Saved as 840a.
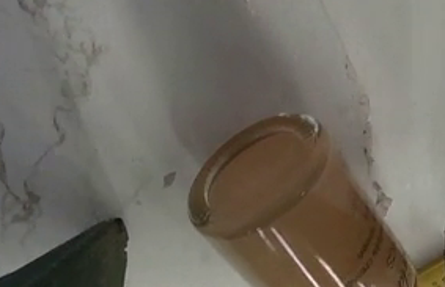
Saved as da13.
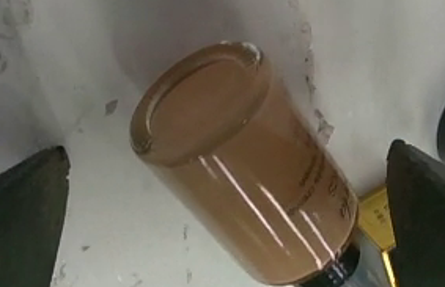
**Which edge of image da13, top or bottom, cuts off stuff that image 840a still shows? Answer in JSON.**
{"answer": "top"}

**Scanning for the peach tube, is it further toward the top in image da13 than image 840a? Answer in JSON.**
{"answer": "yes"}

